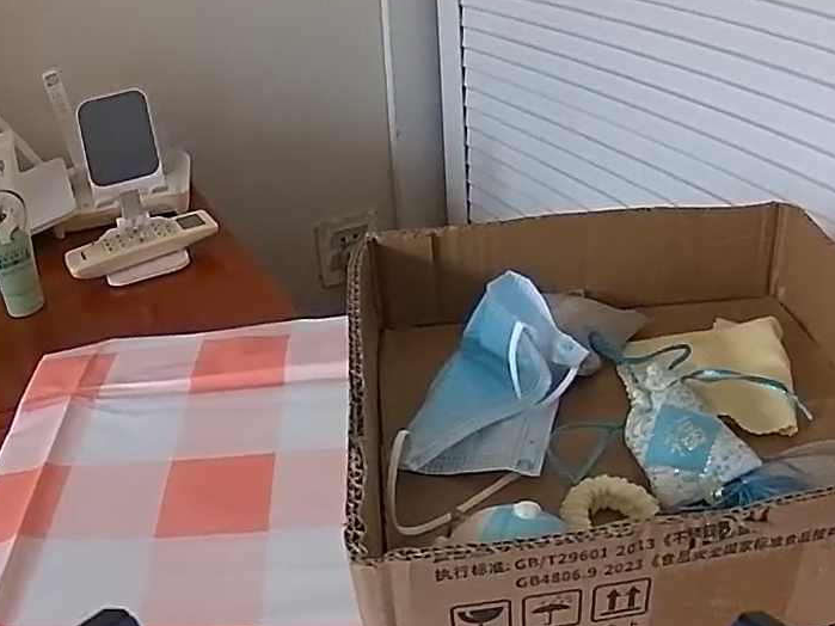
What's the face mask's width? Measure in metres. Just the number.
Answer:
0.062
